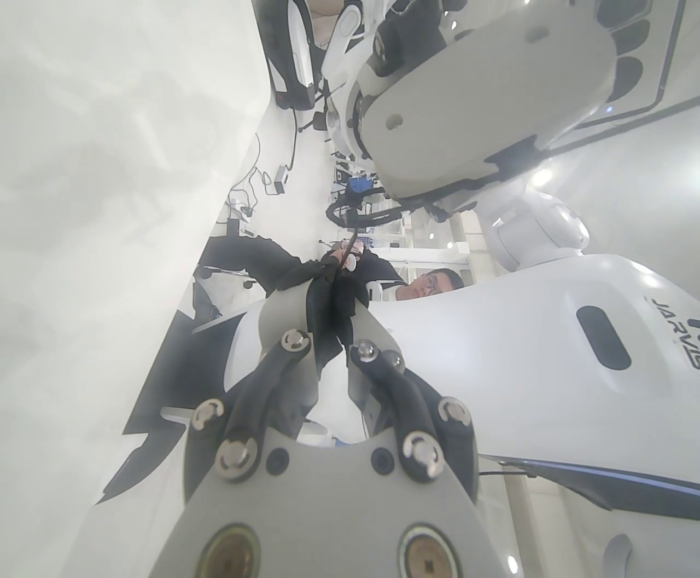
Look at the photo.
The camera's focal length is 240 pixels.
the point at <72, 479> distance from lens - 0.20 m
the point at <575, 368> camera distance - 0.26 m
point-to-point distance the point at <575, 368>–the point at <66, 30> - 0.54 m
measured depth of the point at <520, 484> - 3.34 m
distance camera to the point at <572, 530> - 2.96 m
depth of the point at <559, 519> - 3.03 m
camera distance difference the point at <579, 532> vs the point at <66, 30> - 2.66 m
